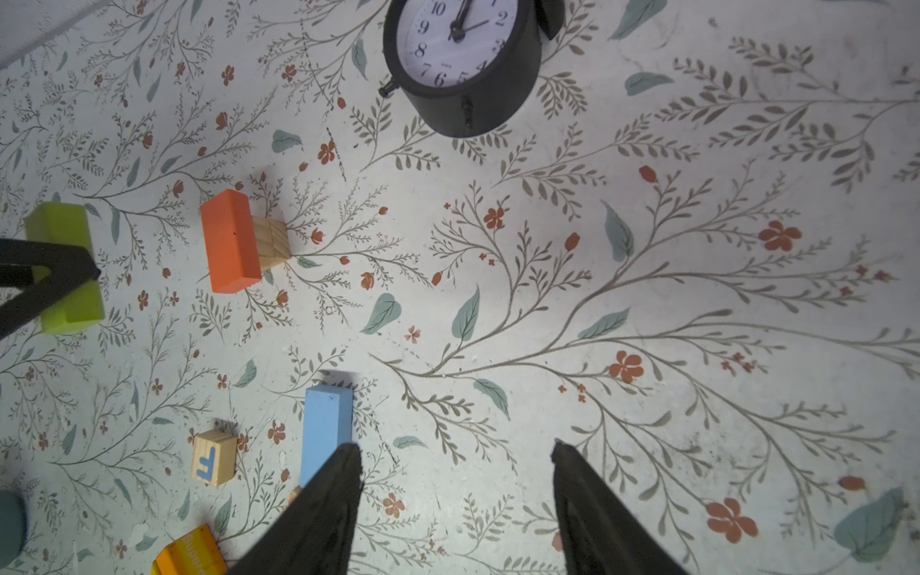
(1) Would moving the gripper left in the camera's view bring it closer to the orange-red block at x=234, y=268? Answer in JSON.
Solution: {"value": "yes"}
(2) To blur out the orange-red block at x=234, y=268 for privacy, which half of the image can stay sharp, left or right? Answer in JSON.
Solution: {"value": "right"}
(3) From the camera's perspective, should a hand pushing the blue block at x=327, y=402 sideways away from the gripper start on its right or left side? Answer in JSON.
Solution: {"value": "right"}
